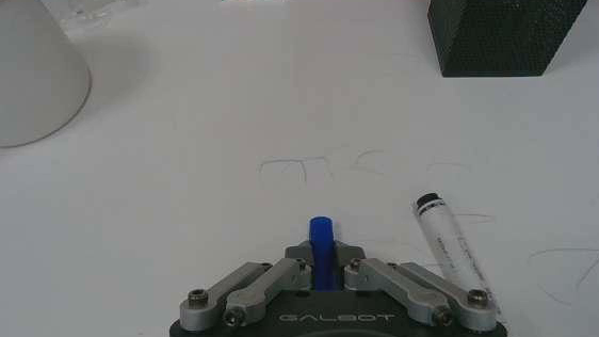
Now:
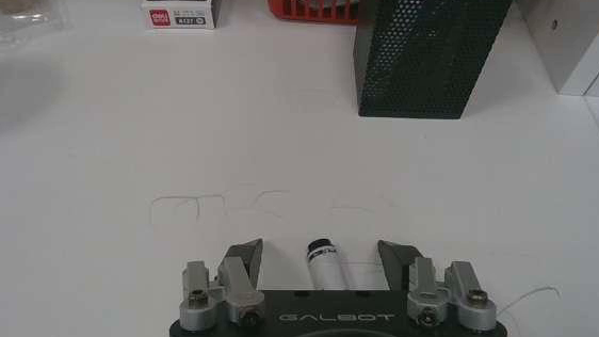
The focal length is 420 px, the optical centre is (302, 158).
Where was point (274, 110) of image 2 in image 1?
[358, 74]
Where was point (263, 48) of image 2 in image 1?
[337, 14]
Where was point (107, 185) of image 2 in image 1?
[213, 151]
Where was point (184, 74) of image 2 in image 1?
[266, 43]
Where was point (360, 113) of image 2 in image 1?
[443, 73]
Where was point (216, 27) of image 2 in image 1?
out of view
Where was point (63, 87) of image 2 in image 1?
[153, 62]
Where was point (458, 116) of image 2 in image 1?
[540, 73]
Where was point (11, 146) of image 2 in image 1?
[117, 120]
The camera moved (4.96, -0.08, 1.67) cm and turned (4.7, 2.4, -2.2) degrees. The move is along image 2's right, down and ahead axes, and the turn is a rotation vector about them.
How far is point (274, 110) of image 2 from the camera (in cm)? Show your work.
Same point in image 1: (358, 74)
Lens distortion: small
Without the rotation = (358, 74) rotated by (-4.7, -2.4, 2.2) degrees = (342, 111)
Parallax in x = 342 - 274 = 68 px
Pixels from centre = 342 - 302 = 40 px
Depth = (focal length × move right - pixels from centre × move ahead) / parallax = (420 × 4.96 - 40 × 1.67) / 68 = (2083.2 - 66.8) / 68 = 2016.4 / 68 = 29.7 cm
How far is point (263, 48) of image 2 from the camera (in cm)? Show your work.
Same point in image 1: (337, 14)
Lens distortion: small
Without the rotation = (337, 14) rotated by (-4.7, -2.4, 2.2) degrees = (323, 53)
Parallax in x = 323 - 263 = 60 px
Pixels from centre = 323 - 302 = 21 px
Depth = (focal length × move right - pixels from centre × move ahead) / parallax = (420 × 4.96 - 21 × 1.67) / 60 = (2083.2 - 35.07) / 60 = 2048.13 / 60 = 34.1 cm
